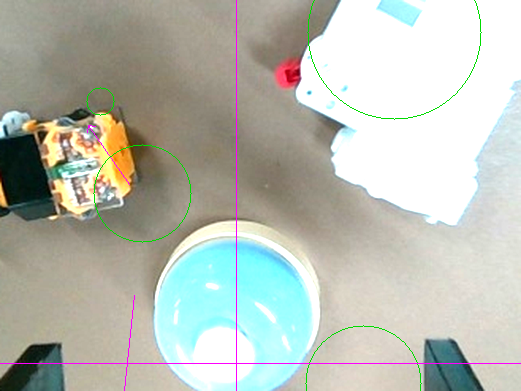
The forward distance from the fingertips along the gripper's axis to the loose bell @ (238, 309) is 0.045 meters.
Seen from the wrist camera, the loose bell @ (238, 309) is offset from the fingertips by 0.004 meters left.
